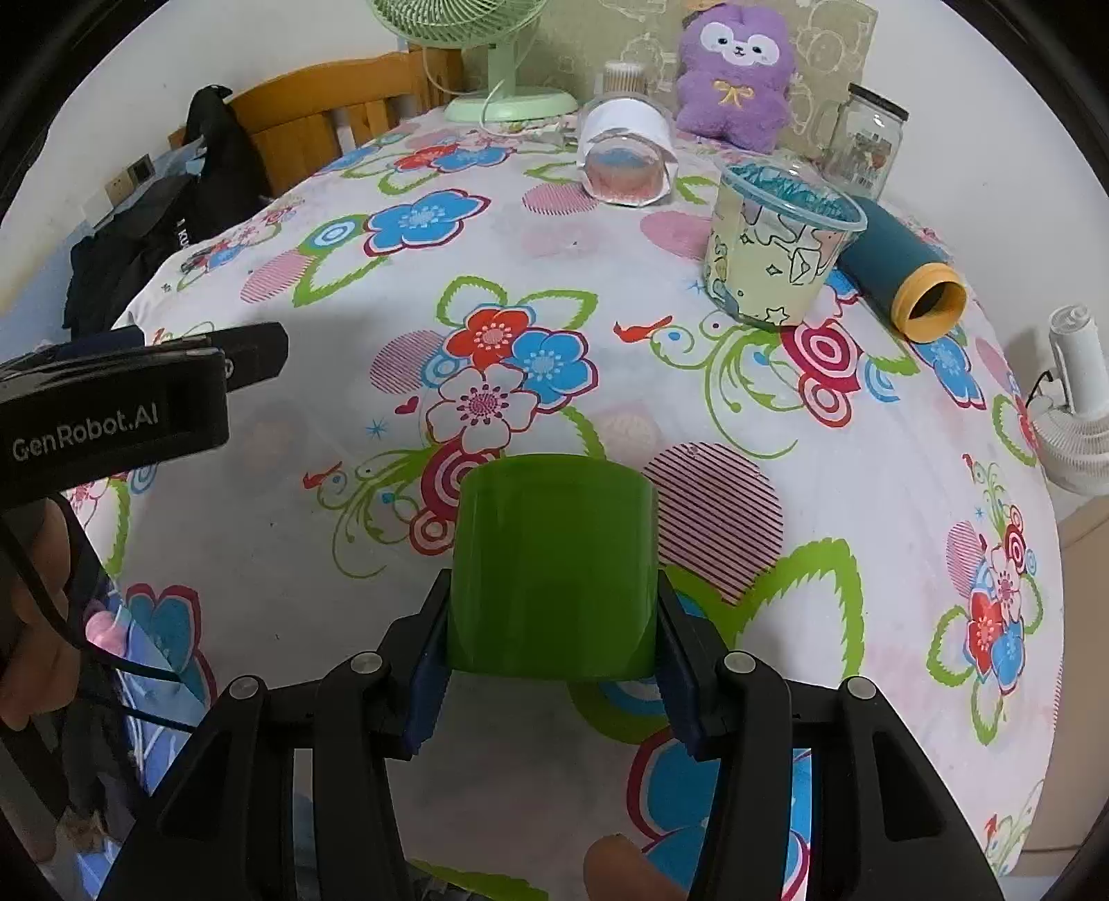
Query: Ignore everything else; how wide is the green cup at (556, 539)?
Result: Something like 4 centimetres.
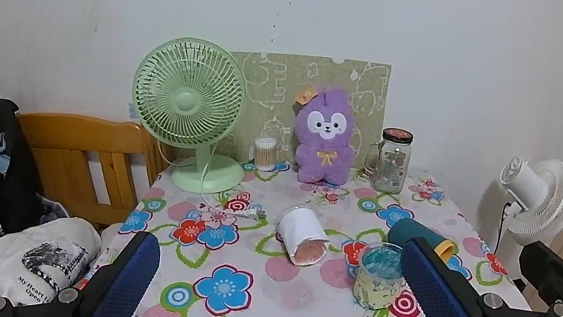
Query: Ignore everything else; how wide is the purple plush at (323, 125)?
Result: Something like 13 centimetres.
